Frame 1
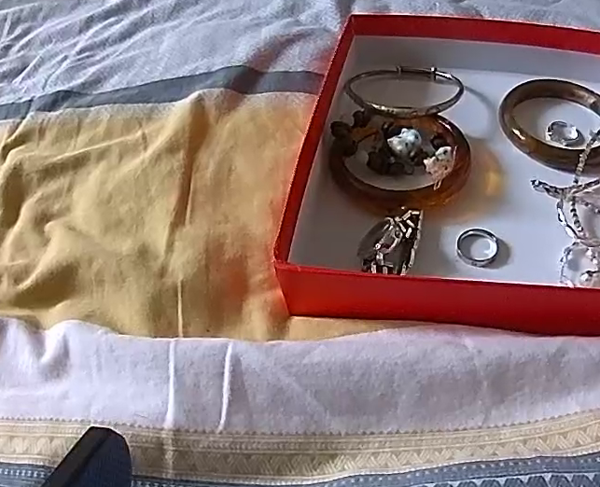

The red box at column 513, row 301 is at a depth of 0.21m.
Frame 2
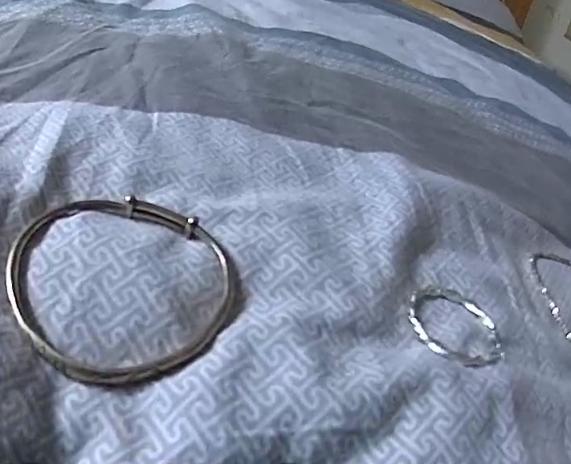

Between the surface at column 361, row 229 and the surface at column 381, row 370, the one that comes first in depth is the surface at column 381, row 370.
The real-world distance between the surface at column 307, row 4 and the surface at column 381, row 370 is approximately 0.59m.
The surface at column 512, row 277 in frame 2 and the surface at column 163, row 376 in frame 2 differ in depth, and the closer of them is the surface at column 163, row 376 in frame 2.
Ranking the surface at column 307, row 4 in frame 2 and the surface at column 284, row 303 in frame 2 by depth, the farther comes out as the surface at column 307, row 4 in frame 2.
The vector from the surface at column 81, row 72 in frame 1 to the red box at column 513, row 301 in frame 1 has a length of 0.35m.
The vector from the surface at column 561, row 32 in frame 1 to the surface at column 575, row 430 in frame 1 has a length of 0.25m.
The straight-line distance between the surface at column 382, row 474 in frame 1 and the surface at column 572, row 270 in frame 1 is 0.13m.
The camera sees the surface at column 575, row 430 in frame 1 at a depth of 0.19m.
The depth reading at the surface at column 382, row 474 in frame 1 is 0.19m.
